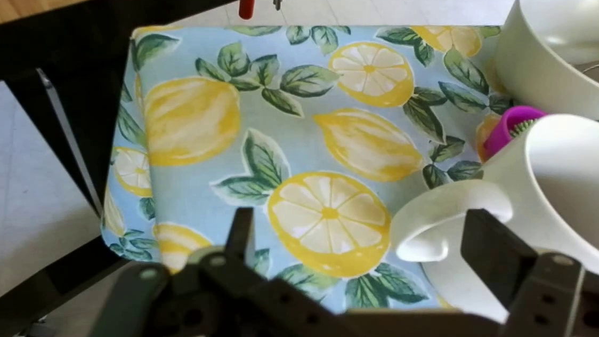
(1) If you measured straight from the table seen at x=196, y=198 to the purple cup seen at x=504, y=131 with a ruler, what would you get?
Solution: About 21.9 cm, straight-line.
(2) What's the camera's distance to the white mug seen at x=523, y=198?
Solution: Around 17.0 cm.
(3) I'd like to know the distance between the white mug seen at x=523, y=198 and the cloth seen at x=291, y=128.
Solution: Approximately 15.3 cm.
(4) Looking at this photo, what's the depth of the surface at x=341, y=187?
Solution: Approximately 26.0 cm.
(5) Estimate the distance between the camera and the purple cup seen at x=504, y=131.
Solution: Somewhere near 28.4 cm.
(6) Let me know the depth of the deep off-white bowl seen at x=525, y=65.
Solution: Estimated at 31.8 cm.
